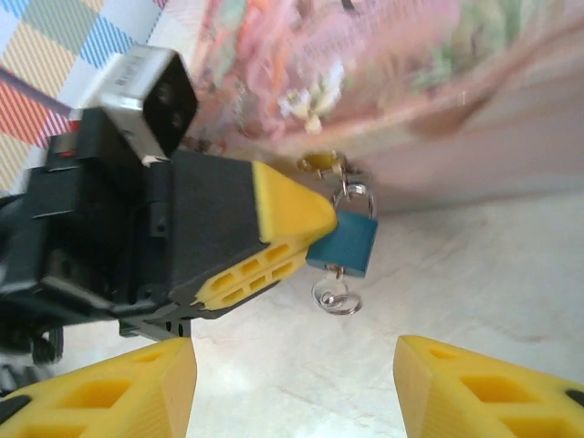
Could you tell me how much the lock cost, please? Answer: Sorry, the photo can't show its price.
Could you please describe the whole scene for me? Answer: A black and yellow robotic gripper reaches in from the left towards a small blue padlock, which has metal rings hanging below it. The padlock is next to a pink container with a floral pattern, above a pale, marble-like surface. Two yellow fingers show at the bottom edge, and a colourful checked pattern is visible in the top left corner.
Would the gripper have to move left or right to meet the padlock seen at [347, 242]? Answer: Hmm, right.
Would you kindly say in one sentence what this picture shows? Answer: It shows a black and yellow robotic gripper at a small blue padlock beside a pink, flower-patterned container on a pale surface.
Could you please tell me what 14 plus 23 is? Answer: It's 37.
